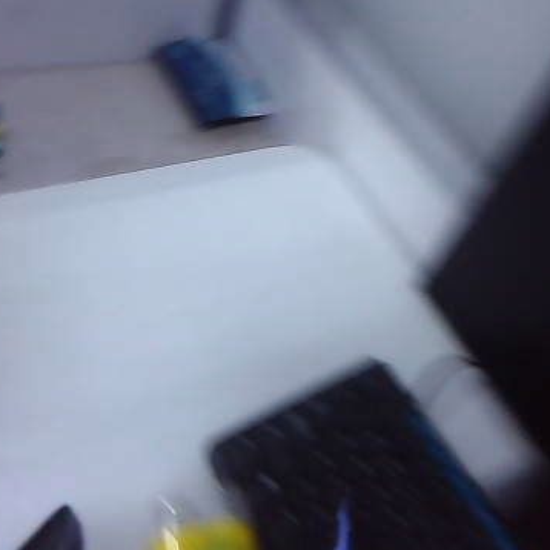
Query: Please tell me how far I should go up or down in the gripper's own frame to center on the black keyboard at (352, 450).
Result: down by 27.2 centimeters
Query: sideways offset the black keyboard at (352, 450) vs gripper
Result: right by 5.0 centimeters
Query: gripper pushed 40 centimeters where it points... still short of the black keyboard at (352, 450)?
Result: no
